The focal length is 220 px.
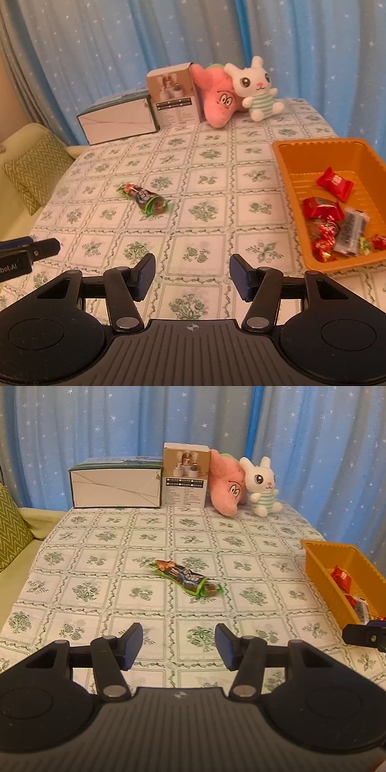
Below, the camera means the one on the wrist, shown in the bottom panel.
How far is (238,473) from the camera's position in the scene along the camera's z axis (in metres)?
0.616

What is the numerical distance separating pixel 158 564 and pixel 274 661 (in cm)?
33.9

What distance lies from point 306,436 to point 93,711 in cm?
101.5

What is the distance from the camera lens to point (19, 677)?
0.053 m

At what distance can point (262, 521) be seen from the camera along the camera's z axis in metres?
0.637

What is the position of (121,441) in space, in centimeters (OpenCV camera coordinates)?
(-29.7, -58.8, 78.3)

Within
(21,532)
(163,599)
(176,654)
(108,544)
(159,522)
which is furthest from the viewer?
(21,532)

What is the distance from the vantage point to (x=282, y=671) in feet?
0.933

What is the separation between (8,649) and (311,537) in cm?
78.0

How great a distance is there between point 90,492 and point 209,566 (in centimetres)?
41.5

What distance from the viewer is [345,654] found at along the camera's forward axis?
0.309 meters

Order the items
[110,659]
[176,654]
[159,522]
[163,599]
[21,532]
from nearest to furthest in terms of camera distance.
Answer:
[110,659] < [176,654] < [163,599] < [159,522] < [21,532]

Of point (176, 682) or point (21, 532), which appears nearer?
point (176, 682)

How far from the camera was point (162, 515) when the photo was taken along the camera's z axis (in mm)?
592

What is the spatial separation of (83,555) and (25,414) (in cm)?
107.0

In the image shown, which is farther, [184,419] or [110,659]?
[184,419]

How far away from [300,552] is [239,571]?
212mm

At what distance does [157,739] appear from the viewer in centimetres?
4.3

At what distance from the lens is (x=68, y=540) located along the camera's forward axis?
1.498 feet

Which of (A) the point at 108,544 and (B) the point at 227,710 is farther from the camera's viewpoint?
(A) the point at 108,544

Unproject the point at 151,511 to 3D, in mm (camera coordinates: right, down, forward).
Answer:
(-116, -193, 605)

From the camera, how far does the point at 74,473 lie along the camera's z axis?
0.513 meters

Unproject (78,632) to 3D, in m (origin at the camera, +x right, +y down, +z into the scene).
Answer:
(-0.170, 0.082, 0.295)
